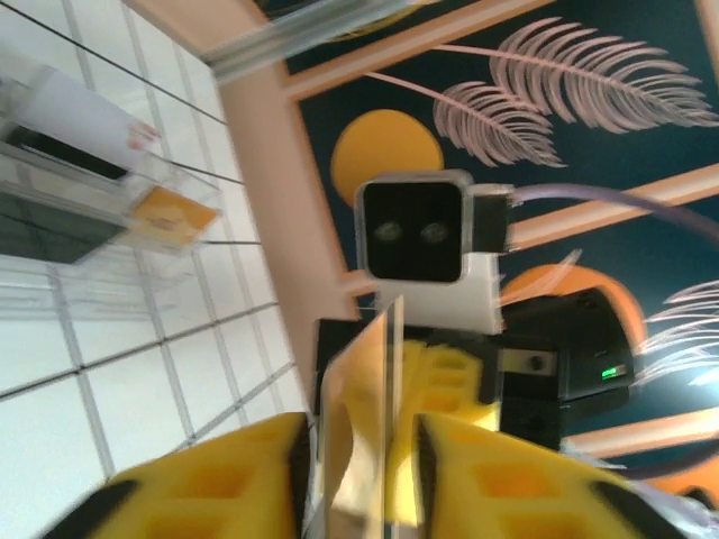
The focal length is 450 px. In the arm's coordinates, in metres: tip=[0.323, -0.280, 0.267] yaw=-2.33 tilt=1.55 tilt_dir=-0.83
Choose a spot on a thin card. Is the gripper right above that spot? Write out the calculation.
Thin card: pixel (357, 427)
Where the gripper would land: (364, 433)
Offset right in the image ≈ -0.010 m
Offset up in the image ≈ -0.007 m
Image right, in the arm's axes = (cos(yaw), sin(yaw)) = (cos(-2.33), sin(-2.33)) = (-0.688, -0.725)
Image up, in the arm's axes = (-sin(yaw), cos(yaw)) = (0.725, -0.688)
Move = offset right × image right + offset up × image up = -0.010 × (-0.688, -0.725) + (-0.007) × (0.725, -0.688) = (0.002, 0.012) m
New position = tip + move = (0.323, -0.280) + (0.002, 0.012) = (0.325, -0.268) m
Distance to move = √(0.002² + 0.012²) = 0.012 m
Lined up (within 0.02 m)? 0.012 < 0.02, so yes
